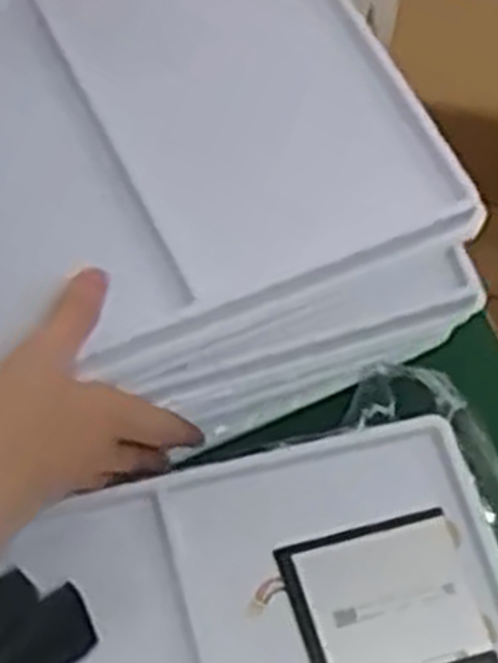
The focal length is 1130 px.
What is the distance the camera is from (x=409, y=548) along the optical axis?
22.65 inches

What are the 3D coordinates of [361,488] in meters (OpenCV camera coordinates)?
(0.059, 0.082, 0.587)

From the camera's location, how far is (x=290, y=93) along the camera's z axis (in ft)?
1.988

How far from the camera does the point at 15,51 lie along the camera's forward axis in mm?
601

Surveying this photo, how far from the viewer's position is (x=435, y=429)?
608 millimetres

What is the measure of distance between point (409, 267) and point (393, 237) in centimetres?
2.2

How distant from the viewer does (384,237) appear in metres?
0.559

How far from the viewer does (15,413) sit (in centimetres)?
47.6

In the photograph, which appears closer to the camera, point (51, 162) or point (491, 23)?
point (51, 162)

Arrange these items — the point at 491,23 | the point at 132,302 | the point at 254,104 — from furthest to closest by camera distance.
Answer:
the point at 491,23, the point at 254,104, the point at 132,302

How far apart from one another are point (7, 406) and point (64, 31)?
23.2 centimetres

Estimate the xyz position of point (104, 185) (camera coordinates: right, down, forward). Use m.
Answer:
(-0.073, -0.073, 0.569)

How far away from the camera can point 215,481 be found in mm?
585

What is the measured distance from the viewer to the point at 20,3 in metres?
0.610

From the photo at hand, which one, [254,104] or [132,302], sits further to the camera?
[254,104]

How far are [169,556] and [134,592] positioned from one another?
2.5 cm

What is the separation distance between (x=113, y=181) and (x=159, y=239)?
1.68 inches

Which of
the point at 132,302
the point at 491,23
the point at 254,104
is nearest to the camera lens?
the point at 132,302

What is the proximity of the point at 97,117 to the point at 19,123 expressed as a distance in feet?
0.134

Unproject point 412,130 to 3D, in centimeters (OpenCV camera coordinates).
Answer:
(8.6, -10.6, 60.1)

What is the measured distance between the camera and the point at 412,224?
565mm

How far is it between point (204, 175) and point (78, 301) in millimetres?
110
